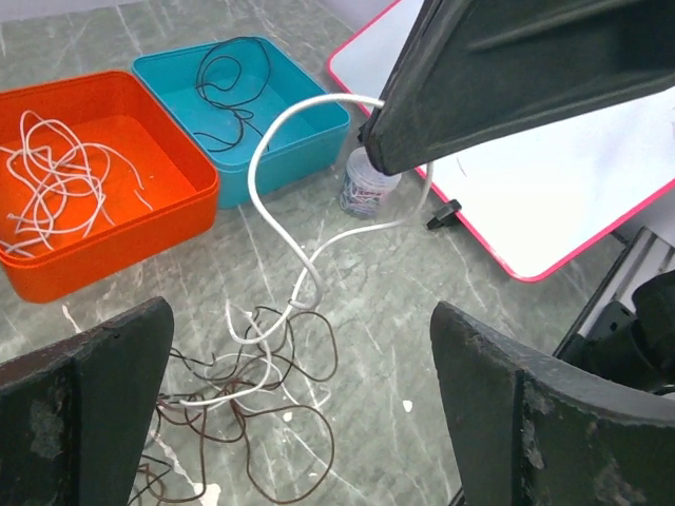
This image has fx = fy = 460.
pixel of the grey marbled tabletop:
400,305
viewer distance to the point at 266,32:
0.687 m
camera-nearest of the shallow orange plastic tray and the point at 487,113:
the point at 487,113
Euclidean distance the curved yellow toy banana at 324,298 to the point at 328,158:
not visible
